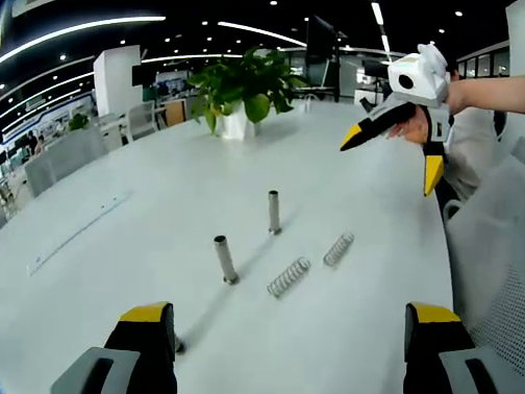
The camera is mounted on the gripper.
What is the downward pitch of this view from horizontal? approx. 30 deg
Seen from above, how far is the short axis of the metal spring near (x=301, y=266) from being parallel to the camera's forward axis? approx. 44 deg
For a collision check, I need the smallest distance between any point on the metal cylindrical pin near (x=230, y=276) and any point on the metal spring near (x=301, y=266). approx. 0.03 metres
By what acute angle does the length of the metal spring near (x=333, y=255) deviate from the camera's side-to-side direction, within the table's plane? approx. 45 deg
